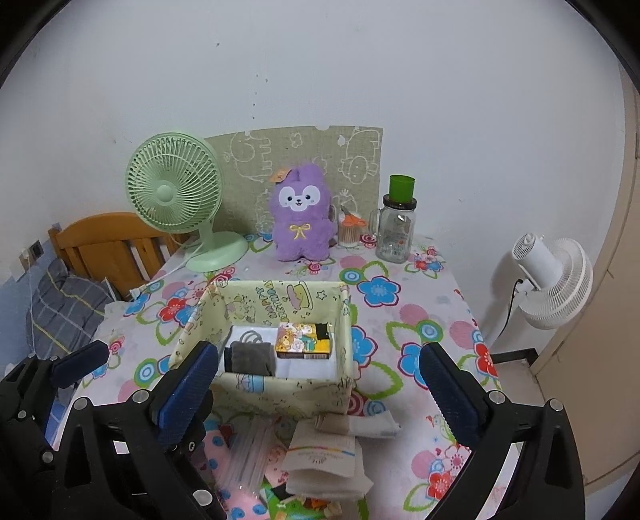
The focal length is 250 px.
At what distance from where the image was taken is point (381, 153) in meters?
0.52

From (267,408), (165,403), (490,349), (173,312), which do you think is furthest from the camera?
(490,349)

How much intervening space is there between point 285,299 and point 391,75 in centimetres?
53.3

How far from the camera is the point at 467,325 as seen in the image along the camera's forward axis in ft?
1.23

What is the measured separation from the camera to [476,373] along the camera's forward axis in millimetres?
294

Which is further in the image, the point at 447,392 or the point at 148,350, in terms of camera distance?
the point at 148,350

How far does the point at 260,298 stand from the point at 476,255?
2.172 feet

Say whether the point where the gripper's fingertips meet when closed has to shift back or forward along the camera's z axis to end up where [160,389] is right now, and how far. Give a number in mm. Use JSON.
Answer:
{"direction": "back", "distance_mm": 60}

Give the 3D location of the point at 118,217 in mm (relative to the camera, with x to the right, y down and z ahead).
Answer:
(-677, -194, 616)

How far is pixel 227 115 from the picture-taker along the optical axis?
0.48 meters

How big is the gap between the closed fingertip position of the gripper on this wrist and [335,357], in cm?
22.0

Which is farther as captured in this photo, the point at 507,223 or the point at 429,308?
the point at 507,223

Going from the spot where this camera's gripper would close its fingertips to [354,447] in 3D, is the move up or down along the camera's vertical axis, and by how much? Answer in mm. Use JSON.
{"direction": "down", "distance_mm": 142}

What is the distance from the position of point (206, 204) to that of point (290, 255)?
213mm

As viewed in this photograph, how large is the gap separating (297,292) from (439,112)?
0.53m

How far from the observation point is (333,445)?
0.20 meters

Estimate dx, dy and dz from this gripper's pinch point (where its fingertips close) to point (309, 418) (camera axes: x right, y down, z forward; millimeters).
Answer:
(-11, 136, 130)

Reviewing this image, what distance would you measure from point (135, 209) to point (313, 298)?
418mm

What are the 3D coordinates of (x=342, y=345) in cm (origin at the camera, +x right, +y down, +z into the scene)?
(2.5, 7.5, 24.9)

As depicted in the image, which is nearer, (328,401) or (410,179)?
(328,401)

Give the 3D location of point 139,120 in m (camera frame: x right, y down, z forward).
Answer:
(-0.518, -0.445, 0.464)

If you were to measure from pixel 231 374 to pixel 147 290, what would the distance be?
416 mm

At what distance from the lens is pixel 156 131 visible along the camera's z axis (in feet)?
1.61

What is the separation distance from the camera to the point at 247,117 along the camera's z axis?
48.9 cm

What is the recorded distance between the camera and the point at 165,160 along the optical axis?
342mm

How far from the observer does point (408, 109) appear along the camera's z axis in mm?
451

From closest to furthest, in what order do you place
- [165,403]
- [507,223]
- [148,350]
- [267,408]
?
[165,403], [267,408], [148,350], [507,223]
